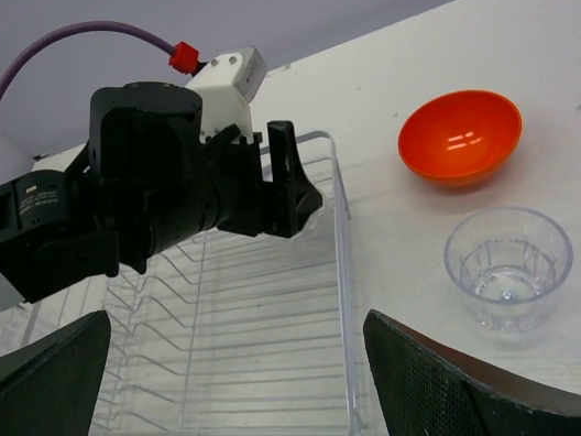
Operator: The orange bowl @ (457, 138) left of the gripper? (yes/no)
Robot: No
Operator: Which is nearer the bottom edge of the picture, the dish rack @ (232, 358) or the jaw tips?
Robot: The dish rack @ (232, 358)
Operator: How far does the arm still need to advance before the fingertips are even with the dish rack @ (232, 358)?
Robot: Roughly 14 cm
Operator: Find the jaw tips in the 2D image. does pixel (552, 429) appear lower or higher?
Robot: Lower
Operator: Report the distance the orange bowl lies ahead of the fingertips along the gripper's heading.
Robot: Roughly 31 cm
